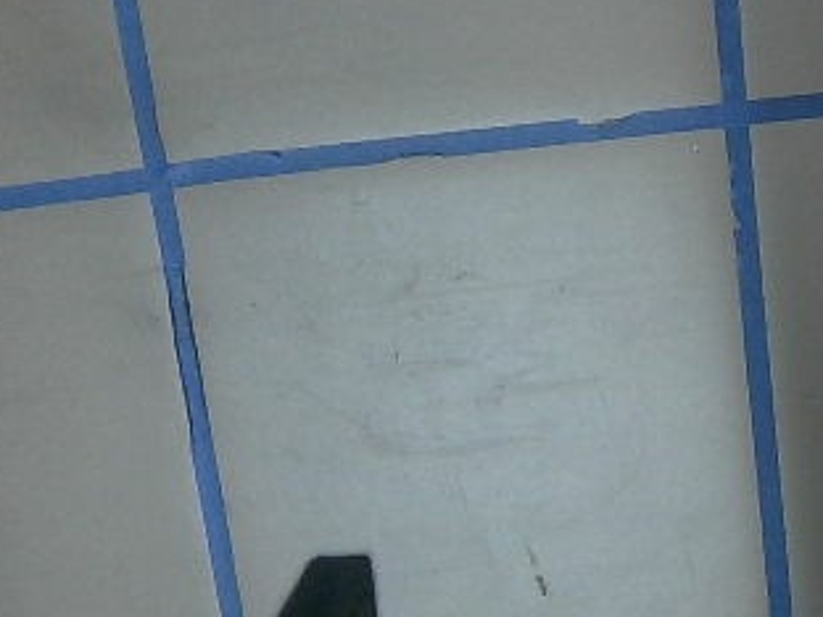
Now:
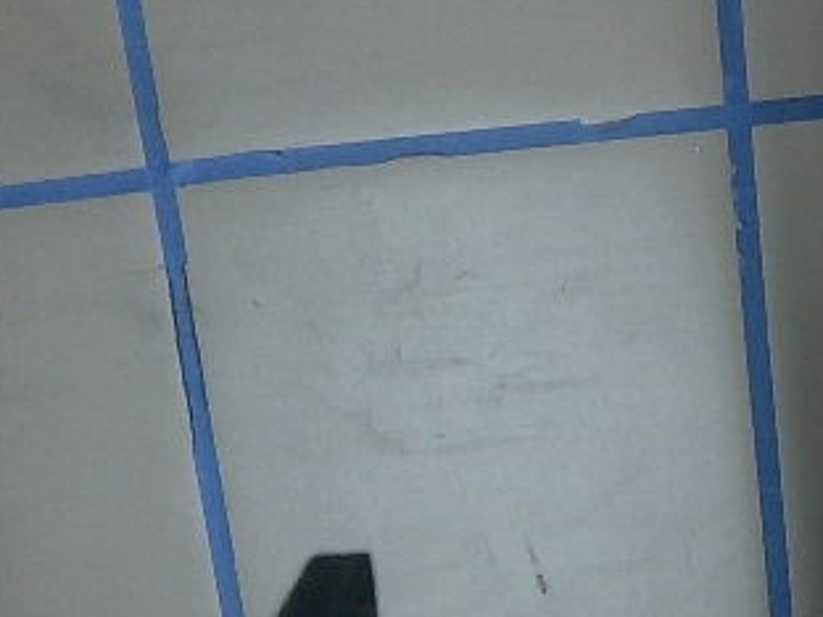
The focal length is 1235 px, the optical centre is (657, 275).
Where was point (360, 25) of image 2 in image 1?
[357, 25]
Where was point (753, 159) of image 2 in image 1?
[751, 158]
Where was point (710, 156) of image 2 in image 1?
[709, 155]
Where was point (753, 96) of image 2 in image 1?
[750, 94]
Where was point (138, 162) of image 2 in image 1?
[136, 163]
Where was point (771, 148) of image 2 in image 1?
[769, 147]
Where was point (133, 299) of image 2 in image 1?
[130, 300]
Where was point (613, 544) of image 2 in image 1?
[612, 545]
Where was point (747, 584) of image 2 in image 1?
[747, 584]
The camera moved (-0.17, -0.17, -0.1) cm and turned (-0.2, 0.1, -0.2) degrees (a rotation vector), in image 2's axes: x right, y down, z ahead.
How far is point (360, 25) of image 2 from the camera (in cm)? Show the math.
Match in image 1: (357, 25)
Lens distortion: small
With the camera's turn undone = (357, 25) rotated by (0.2, -0.1, 0.2) degrees = (355, 19)
Parallax in y = 19 − 25 = -6 px, too small to triangulate
Depth ≈ 49.5 cm
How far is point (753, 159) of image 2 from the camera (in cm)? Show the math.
Match in image 1: (751, 158)
Lens distortion: small
With the camera's turn undone = (751, 158) rotated by (0.2, -0.1, 0.2) degrees = (749, 154)
Parallax in y = 154 − 159 = -5 px, too small to triangulate
Depth ≈ 50.1 cm
